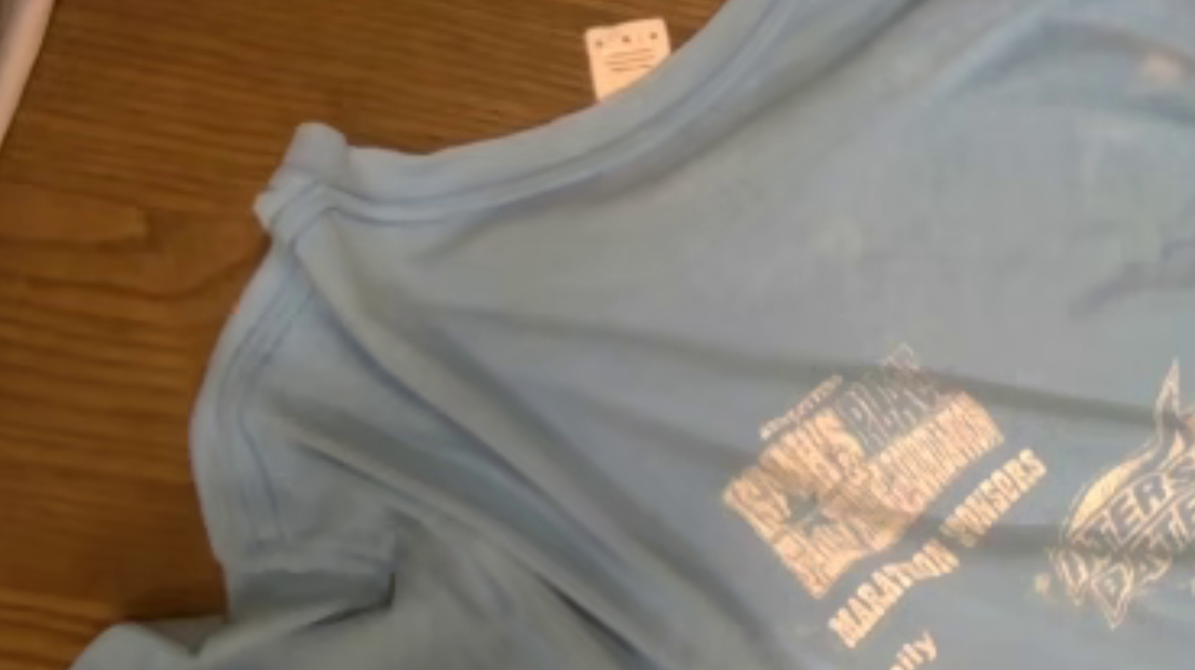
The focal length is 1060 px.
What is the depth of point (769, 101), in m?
0.339
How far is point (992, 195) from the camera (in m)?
0.348
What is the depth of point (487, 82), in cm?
33.1
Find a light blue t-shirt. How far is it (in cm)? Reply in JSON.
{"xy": [824, 419], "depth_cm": 34.4}
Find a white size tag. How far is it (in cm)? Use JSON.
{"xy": [629, 46], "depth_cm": 33.4}
